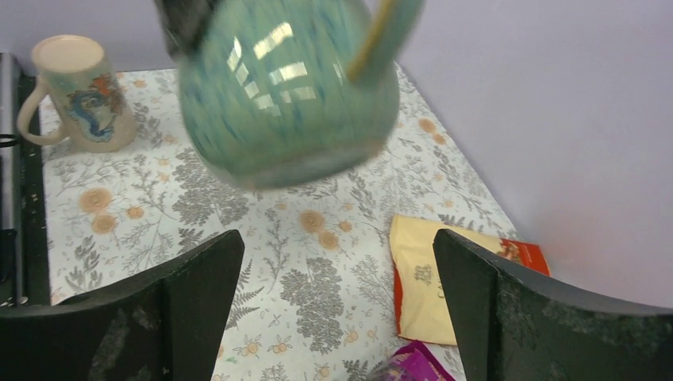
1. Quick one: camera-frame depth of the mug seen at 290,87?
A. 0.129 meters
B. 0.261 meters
A.
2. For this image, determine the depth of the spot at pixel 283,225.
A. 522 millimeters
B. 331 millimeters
A.
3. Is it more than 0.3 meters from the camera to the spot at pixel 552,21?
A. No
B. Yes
B.
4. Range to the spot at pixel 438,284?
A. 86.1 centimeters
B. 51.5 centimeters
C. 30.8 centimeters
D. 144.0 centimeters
B.
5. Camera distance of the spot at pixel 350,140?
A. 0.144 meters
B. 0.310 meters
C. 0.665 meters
A.
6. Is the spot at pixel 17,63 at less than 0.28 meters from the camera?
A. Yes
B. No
B.
